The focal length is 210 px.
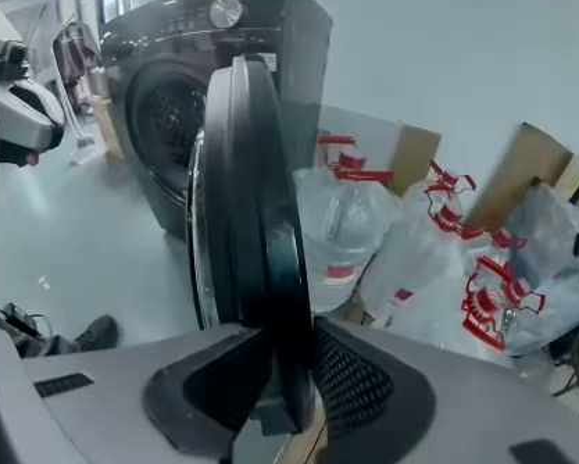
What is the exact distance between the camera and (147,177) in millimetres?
670

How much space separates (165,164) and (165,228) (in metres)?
0.359

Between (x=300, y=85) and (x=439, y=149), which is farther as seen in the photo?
(x=439, y=149)

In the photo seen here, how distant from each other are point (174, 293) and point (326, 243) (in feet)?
1.982

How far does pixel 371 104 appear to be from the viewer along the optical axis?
2.947 feet

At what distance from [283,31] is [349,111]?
0.613 meters

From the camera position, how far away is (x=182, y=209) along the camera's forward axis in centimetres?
71.5

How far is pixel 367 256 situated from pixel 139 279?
83.8cm

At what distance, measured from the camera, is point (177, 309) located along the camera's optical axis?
0.695m

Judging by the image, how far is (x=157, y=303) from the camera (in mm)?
695

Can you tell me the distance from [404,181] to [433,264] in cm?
65.8

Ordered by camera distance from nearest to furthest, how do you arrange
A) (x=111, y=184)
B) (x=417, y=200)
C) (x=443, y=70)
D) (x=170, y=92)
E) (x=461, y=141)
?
(x=170, y=92)
(x=417, y=200)
(x=443, y=70)
(x=461, y=141)
(x=111, y=184)

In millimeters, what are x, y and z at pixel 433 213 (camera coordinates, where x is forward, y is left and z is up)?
(535, -415, 47)

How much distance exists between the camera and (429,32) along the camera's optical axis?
1.848ft

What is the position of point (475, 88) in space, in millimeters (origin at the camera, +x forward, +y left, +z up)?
(620, -830, 615)

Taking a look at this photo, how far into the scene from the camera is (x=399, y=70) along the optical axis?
0.733 m

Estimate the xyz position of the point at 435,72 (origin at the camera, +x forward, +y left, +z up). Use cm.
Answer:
(66.7, -65.1, 68.9)

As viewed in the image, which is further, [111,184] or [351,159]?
[111,184]

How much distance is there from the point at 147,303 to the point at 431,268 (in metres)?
0.942

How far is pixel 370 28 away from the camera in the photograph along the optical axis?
659mm

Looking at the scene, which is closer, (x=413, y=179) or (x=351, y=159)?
(x=351, y=159)

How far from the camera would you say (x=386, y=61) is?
28.81 inches

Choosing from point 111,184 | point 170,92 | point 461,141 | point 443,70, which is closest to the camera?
point 170,92
